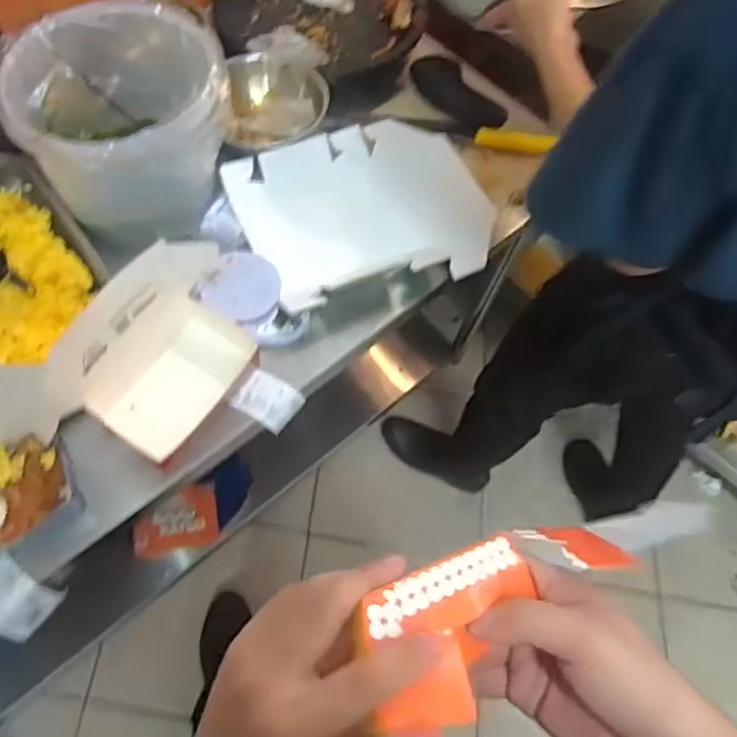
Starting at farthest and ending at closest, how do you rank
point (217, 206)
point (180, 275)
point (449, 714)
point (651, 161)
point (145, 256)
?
point (217, 206) > point (180, 275) > point (145, 256) > point (651, 161) > point (449, 714)

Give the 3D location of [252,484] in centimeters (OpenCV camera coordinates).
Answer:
(-25.6, 24.2, 143.0)

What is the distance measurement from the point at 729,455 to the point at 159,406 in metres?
1.38

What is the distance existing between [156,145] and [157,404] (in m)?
0.32

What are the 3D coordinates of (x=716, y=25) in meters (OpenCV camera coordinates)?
(0.216, -0.217, 0.410)

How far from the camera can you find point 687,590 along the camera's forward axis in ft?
5.31

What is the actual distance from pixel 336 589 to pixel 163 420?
18.93 inches

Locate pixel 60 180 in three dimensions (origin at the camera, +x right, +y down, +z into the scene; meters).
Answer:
(-0.400, -0.243, 0.789)

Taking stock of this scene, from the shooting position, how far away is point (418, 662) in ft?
1.17

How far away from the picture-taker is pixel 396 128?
3.231 ft

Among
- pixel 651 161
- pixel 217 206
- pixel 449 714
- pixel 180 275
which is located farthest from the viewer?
pixel 217 206

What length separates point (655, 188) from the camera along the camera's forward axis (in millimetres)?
541

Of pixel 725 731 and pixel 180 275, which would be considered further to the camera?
pixel 180 275

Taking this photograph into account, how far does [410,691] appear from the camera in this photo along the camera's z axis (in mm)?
353

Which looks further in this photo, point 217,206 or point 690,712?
point 217,206

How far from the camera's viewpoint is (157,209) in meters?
0.81

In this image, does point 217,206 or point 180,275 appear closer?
point 180,275

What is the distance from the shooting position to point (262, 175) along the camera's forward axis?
2.992ft

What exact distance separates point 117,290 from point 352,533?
3.640 feet

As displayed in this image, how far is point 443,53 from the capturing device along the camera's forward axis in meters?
1.09

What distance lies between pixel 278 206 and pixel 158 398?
32.3 cm

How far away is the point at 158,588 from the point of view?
4.474ft

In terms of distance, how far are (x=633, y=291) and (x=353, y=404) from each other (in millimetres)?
948
